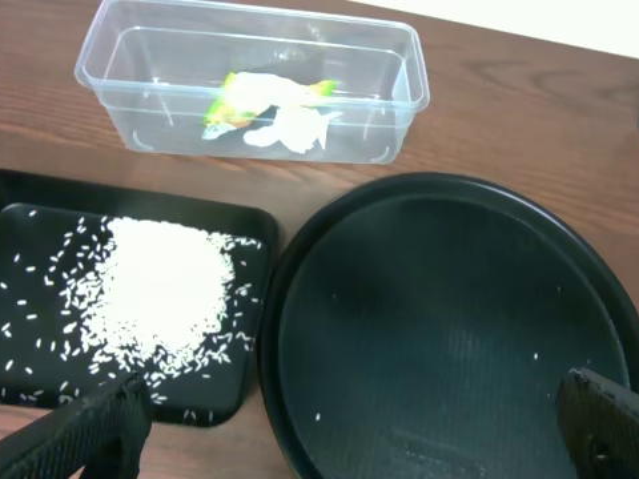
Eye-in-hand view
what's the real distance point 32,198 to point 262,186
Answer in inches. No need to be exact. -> 8
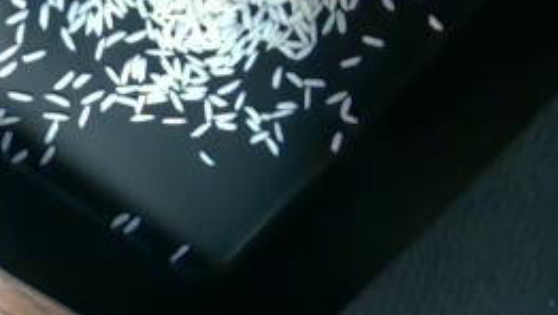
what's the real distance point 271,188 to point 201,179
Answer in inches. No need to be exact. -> 1
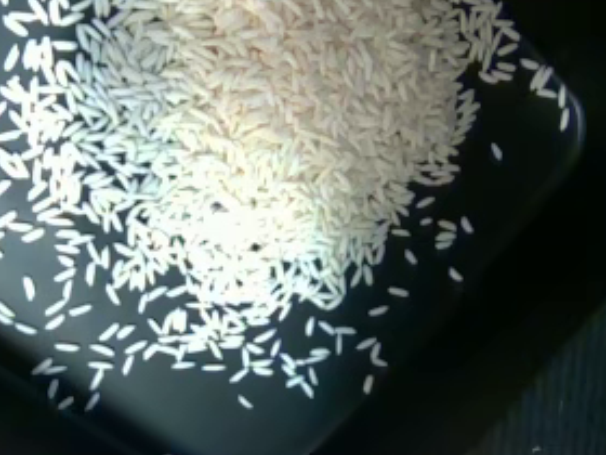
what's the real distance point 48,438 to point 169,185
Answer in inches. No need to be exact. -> 3
